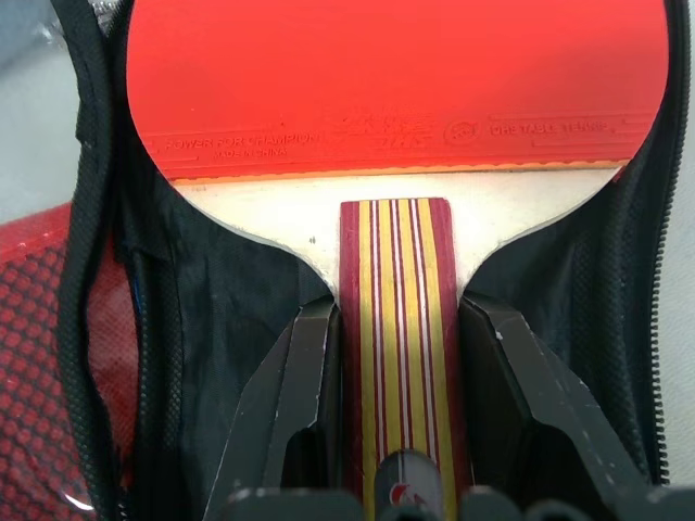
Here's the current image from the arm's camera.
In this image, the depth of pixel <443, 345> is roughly 83 mm.
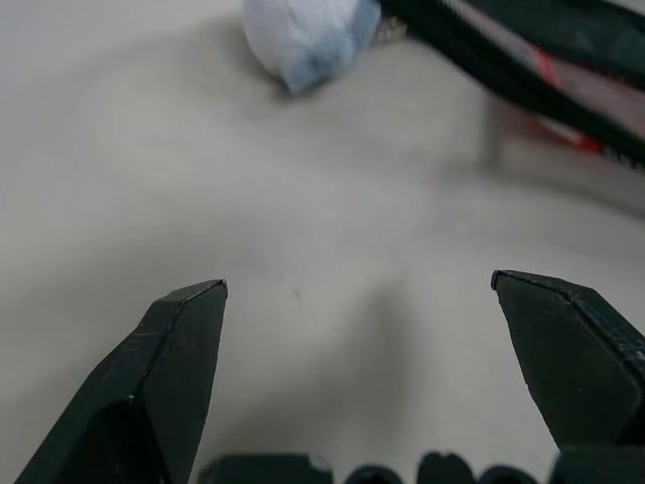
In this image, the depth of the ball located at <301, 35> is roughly 171 mm.
